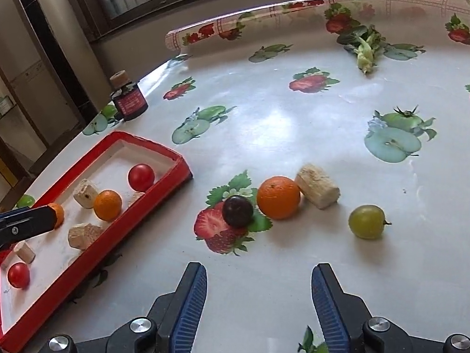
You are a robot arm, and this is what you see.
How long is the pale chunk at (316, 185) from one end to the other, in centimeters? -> 4.0 centimeters.
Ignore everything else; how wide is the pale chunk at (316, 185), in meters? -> Roughly 0.025 meters.
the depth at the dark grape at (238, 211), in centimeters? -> 24.0 centimeters.
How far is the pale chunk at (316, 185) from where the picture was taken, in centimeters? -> Maybe 22.6 centimeters.
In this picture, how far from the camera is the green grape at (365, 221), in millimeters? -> Looks like 198 millimeters.
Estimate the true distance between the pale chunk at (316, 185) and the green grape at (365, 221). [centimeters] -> Somewhere around 5.0 centimeters.
